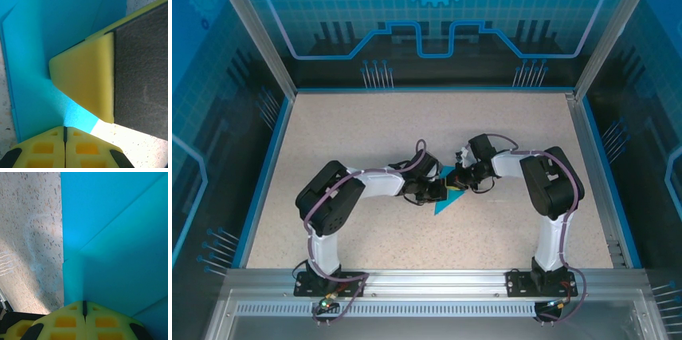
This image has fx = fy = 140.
Relative to where the gripper currently aims, the paper @ (35,59) lies 16 millimetres left and 52 millimetres up.
